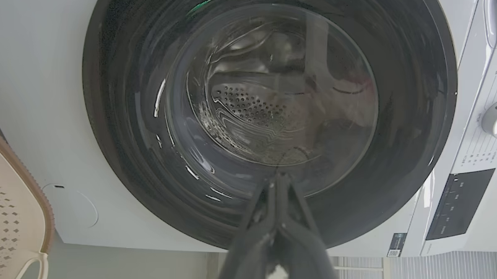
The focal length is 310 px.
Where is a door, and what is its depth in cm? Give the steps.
Position in the image: (136, 106)
Edges: (85, 99), (454, 99)
Size in the image = 454 - 85 = 369 px
Real size: about 48.8 cm
Distance = focal length * real size / size in the image = 310 * 48.8 / 369 = 41.0 cm
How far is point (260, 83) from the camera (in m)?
0.479
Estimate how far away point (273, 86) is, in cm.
47.8
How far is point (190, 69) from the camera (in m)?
0.459
